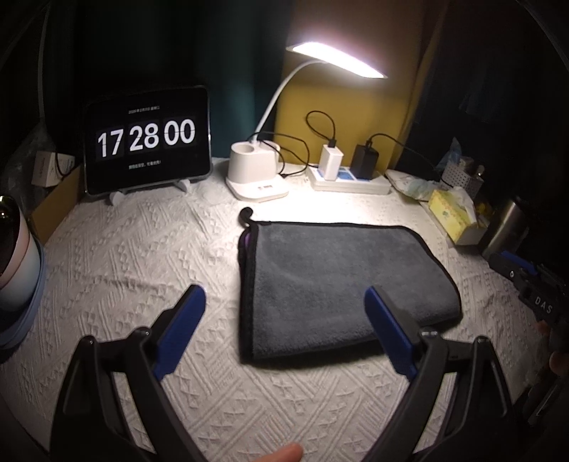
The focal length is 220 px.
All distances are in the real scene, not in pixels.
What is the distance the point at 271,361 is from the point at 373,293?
0.135 metres

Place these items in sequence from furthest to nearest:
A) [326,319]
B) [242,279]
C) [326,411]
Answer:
[242,279], [326,319], [326,411]

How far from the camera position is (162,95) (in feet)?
0.988

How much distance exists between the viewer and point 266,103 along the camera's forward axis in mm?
384

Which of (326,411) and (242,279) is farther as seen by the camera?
(242,279)

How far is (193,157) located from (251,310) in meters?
0.295

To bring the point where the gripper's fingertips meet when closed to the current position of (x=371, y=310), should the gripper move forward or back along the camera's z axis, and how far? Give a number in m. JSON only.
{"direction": "back", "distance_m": 0.028}

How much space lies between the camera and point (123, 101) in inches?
10.53

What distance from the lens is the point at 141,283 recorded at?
0.680ft

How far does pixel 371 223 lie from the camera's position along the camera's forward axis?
0.374 meters

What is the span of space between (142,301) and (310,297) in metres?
0.189

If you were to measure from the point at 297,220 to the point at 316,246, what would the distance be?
0.065 m

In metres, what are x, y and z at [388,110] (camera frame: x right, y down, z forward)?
(0.221, -0.248, 0.369)

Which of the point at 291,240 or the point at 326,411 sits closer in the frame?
the point at 326,411

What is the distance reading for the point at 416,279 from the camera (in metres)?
0.261

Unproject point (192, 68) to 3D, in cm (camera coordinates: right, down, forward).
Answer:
(-17.5, -30.8, 30.8)

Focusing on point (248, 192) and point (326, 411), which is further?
point (248, 192)

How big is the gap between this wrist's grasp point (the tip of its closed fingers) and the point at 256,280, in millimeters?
97

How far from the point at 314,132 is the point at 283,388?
1.453ft

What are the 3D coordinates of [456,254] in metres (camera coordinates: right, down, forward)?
(0.353, 0.053, 0.337)

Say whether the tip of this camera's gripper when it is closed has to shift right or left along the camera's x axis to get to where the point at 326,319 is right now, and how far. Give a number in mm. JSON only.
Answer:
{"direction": "right", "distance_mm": 45}

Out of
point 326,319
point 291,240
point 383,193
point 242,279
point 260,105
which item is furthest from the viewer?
point 383,193

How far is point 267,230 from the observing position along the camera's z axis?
30.5 cm

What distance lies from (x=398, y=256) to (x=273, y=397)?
0.856 ft

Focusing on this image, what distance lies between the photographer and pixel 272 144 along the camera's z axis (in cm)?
39.0

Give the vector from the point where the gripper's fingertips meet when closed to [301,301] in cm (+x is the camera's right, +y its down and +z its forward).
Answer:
(2.0, 4.2, 9.2)

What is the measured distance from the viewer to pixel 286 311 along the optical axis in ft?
0.691
